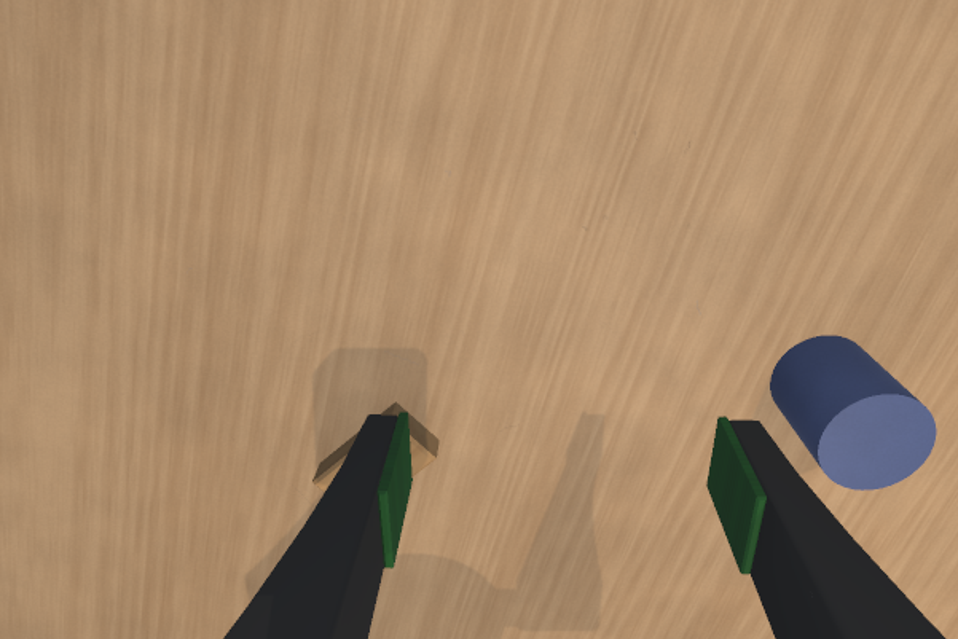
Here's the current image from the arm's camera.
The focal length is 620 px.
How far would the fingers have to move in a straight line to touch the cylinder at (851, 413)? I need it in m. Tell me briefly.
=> The cylinder at (851, 413) lies roughly 0.098 meters from the fingertips.
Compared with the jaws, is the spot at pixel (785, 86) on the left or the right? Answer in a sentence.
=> In the photo, the spot at pixel (785, 86) is found to the right of the gripper.
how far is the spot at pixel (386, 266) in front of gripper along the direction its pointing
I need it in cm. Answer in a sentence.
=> In the pointing direction, the distance still to close between the jaws and the spot at pixel (386, 266) is 7.6 centimeters.
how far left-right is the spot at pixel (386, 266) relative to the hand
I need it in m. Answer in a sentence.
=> The lateral shift required before the jaws line up with the spot at pixel (386, 266) is 0.049 meters left.
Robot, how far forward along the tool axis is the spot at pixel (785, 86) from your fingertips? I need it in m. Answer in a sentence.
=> The gripper's remaining advance to be level with the spot at pixel (785, 86) is 0.080 meters.
